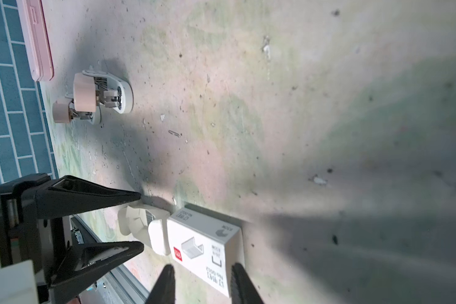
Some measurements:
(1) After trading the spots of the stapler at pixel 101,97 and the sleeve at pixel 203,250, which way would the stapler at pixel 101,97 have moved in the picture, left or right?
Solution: Right
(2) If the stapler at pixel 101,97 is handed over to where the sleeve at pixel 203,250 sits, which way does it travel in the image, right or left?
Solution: Right
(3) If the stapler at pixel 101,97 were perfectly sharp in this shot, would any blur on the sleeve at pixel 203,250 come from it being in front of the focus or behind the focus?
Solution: In front of the focus
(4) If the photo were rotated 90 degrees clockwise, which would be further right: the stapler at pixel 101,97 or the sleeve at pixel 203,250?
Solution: The stapler
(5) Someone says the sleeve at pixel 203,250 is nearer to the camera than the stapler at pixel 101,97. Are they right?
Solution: Yes
